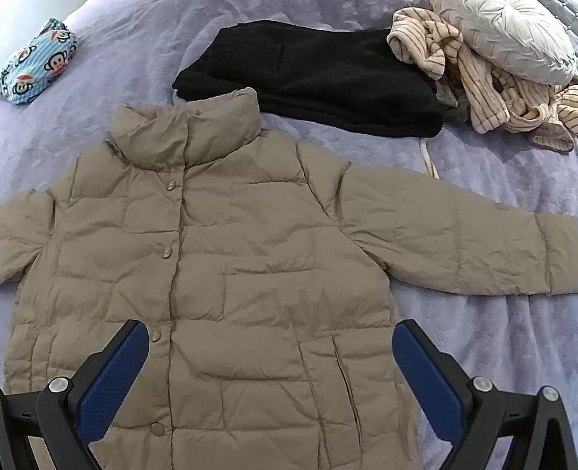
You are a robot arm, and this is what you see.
Report the point-to-point distance between the surface at <204, 69> and the surface at <373, 269>. In millimeters, please. 439 millimetres
Report the point-to-point distance between the surface at <406, 412> and the surface at <57, 240>. In millimeters, please. 485 millimetres
Report the point-to-point distance between the surface at <198, 465> and the surface at <352, 338>. In millimeters, please. 204 millimetres
depth of the surface at <406, 412>
In millimeters, please. 242 millimetres
What's the range from the camera to the surface at <198, 465> in millimeters? 202 millimetres
How far into the scene is the surface at <204, 69>, counting from the camera in millimeters? 446 millimetres
I'd like the distance from the camera to the surface at <414, 296>. In millimeters, please. 319 millimetres
